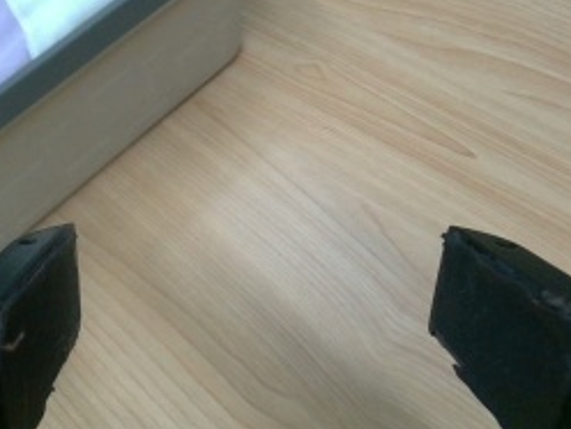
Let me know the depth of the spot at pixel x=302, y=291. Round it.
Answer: I'd say 24 cm.
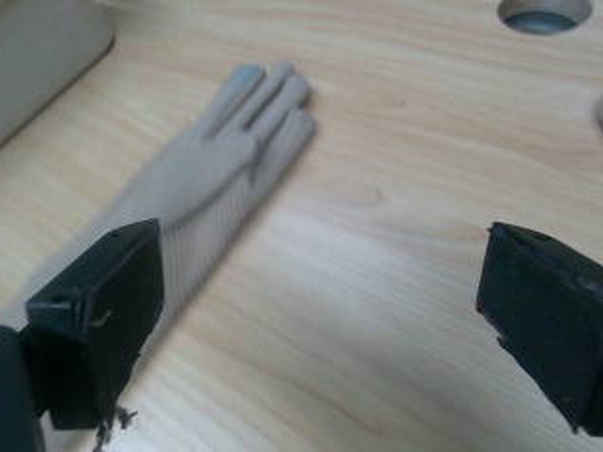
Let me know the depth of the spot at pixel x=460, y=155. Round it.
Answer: I'd say 21 cm.
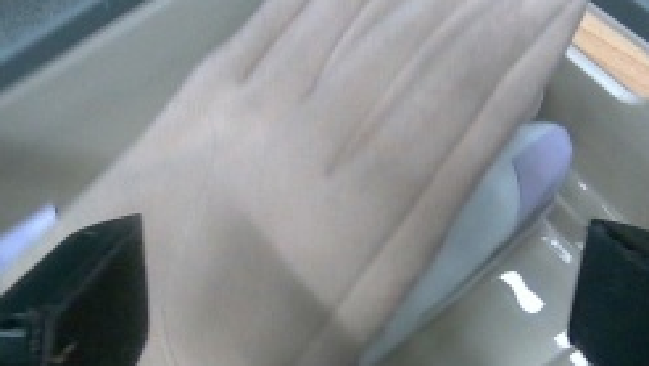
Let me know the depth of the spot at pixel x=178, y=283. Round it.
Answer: I'd say 13 cm.
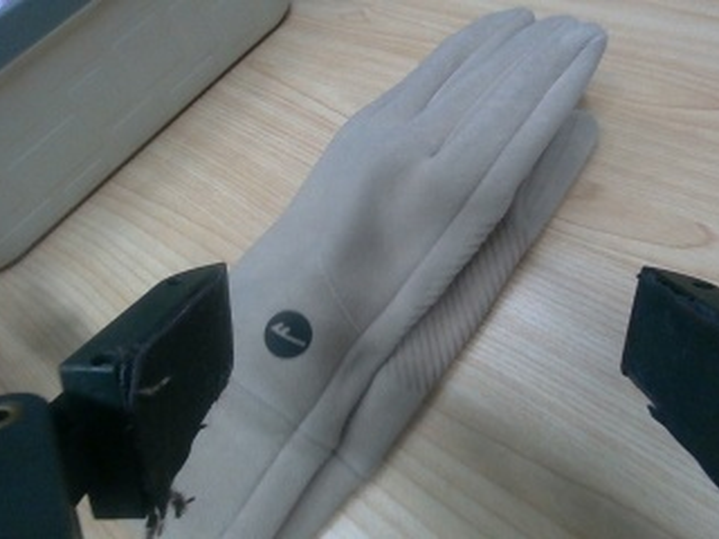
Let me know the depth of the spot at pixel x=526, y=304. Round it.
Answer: I'd say 17 cm.
